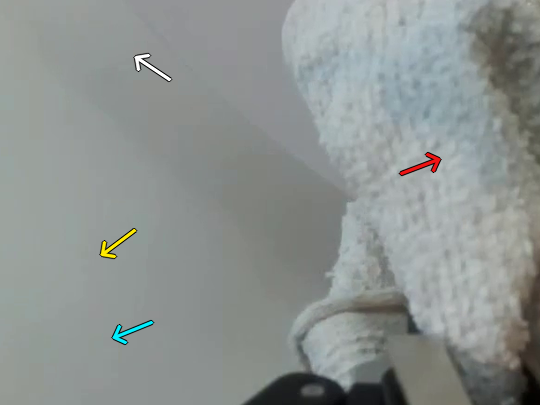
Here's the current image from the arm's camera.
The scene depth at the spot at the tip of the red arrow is 0.126 meters.
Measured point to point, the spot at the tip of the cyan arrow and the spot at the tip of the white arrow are 0.294 meters apart.
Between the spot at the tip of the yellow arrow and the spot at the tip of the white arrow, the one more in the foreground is the spot at the tip of the yellow arrow.
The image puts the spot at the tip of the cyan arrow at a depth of 0.585 meters.
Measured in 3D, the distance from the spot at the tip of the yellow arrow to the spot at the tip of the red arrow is 0.523 meters.
